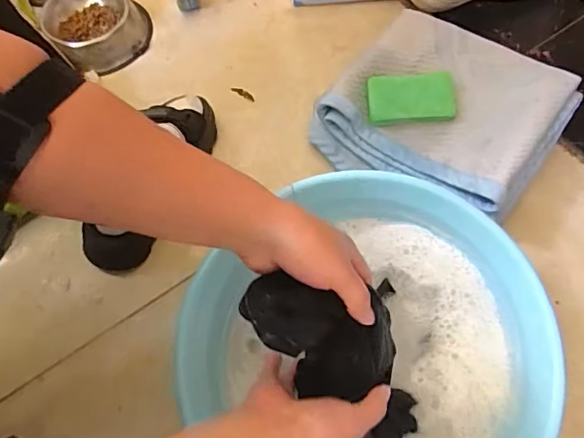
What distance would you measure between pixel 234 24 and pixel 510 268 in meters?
0.576

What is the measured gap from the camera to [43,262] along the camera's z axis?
641mm

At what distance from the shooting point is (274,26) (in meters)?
0.790

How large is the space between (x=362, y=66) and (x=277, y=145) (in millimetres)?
170

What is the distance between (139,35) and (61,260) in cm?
37.8

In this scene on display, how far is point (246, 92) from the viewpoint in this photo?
2.440 ft

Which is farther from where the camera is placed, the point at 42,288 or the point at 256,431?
the point at 42,288

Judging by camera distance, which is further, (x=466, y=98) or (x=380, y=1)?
(x=380, y=1)

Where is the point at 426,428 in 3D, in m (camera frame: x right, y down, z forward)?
(0.131, 0.203, 0.475)

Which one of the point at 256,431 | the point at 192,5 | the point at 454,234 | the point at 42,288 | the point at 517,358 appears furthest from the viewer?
the point at 192,5

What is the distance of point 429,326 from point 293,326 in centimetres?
22.9

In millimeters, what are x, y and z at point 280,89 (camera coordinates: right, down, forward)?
(-16, -199, 742)

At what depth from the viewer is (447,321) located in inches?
19.90

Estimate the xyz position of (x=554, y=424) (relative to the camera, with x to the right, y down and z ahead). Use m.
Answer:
(0.225, 0.176, 0.411)

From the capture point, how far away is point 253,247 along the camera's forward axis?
33.6 cm

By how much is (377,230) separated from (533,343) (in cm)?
19.5

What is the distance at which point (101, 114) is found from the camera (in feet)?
0.925

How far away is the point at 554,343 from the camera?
1.439 feet

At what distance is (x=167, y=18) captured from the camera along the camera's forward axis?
807mm

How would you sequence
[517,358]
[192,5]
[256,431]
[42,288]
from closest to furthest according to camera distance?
[256,431] < [517,358] < [42,288] < [192,5]

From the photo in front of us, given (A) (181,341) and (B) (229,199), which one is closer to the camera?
(B) (229,199)

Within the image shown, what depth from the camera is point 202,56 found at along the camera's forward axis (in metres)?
0.765

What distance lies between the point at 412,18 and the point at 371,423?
1.906 ft
